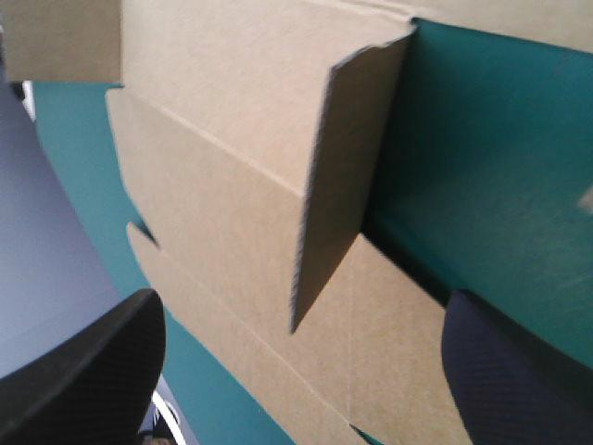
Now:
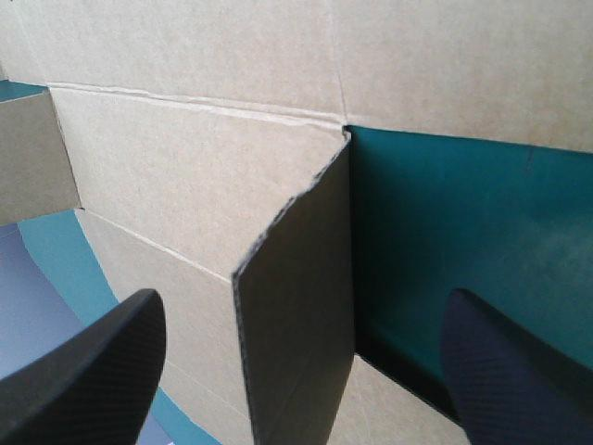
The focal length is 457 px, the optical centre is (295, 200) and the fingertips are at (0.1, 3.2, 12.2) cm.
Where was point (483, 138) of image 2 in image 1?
[530, 39]
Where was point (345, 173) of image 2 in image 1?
[402, 61]
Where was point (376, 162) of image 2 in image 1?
[431, 55]
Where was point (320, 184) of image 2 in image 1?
[388, 49]
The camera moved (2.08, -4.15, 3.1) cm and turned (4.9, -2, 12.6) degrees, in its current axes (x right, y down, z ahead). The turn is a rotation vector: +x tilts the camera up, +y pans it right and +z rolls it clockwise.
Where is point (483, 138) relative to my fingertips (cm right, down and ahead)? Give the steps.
In image 1: (530, 39)
Lens distortion: small
With the camera's turn undone = (530, 39) rotated by (-4.9, 2, -12.6) degrees = (506, 31)
Shift in y = 31 − 138 = -107 px
Pixels from centre = 31 − 200 = -169 px
Depth = (focal length × move down − pixels from centre × move ahead) ÷ shift = (457 × (-4.15) − (-169) × 3.1) ÷ (-107) = (-1896.55 − (-523.9)) ÷ (-107) = -1372.65 ÷ (-107) = 12.8 cm
Right of the camera = (x − centre x) × depth ÷ focal length = (483 − 295) × 12.8 ÷ 457 = 5.3 cm
Down from the camera = (y − centre y) × depth ÷ focal length = (138 − 200) × 12.8 ÷ 457 = -1.7 cm
Offset = (right, down, depth) − fingertips = (5.3, -1.7, 12.8) − (0.1, 3.2, 12.2) = (5.2, -4.9, 0.6) cm
If I closed now, would that point be between the fingertips? no
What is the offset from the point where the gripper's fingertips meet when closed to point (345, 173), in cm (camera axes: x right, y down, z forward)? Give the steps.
In image 1: (402, 61)
Lens distortion: small
With the camera's turn undone = (402, 61) rotated by (-4.9, 2, -12.6) degrees = (388, 80)
Shift in y = 80 − 173 = -93 px
Pixels from centre = 80 − 200 = -120 px
Depth = (focal length × move down − pixels from centre × move ahead) ÷ shift = (457 × (-4.15) − (-120) × 3.1) ÷ (-93) = (-1896.55 − (-372)) ÷ (-93) = -1524.55 ÷ (-93) = 16.4 cm
Right of the camera = (x − centre x) × depth ÷ focal length = (345 − 295) × 16.4 ÷ 457 = 1.8 cm
Down from the camera = (y − centre y) × depth ÷ focal length = (173 − 200) × 16.4 ÷ 457 = -1.0 cm
Offset = (right, down, depth) − fingertips = (1.8, -1.0, 16.4) − (0.1, 3.2, 12.2) = (1.7, -4.2, 4.2) cm
If I closed now, would that point be between the fingertips? no
